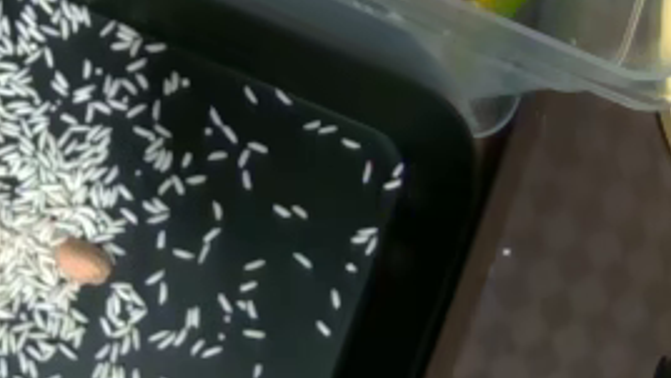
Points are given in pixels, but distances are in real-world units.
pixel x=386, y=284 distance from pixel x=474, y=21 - 0.119 meters
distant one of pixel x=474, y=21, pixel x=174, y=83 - Pixel x=174, y=83
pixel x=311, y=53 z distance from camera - 0.247 meters
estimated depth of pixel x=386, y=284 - 0.273 meters
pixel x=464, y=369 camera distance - 0.283 meters
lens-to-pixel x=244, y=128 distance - 0.265 meters
